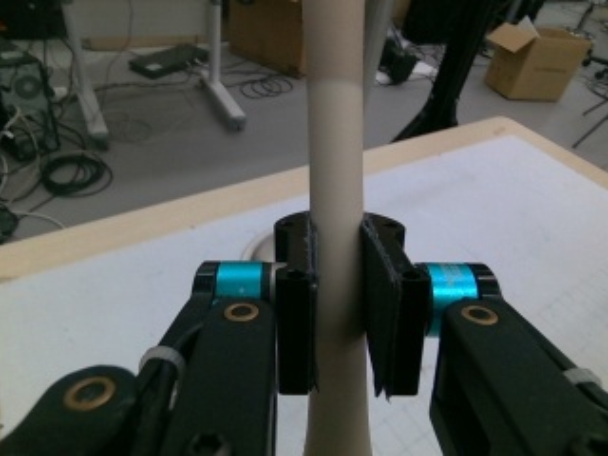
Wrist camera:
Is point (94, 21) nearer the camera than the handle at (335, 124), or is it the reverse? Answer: the handle at (335, 124)
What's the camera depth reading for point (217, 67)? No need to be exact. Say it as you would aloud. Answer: two hundred one centimetres
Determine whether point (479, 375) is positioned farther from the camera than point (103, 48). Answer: no
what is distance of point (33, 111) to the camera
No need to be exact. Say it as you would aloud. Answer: one hundred forty-three centimetres
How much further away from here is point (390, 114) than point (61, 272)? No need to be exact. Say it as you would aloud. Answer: one hundred eighty-five centimetres
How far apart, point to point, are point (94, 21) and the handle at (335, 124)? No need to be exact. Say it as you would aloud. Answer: one hundred ninety-seven centimetres
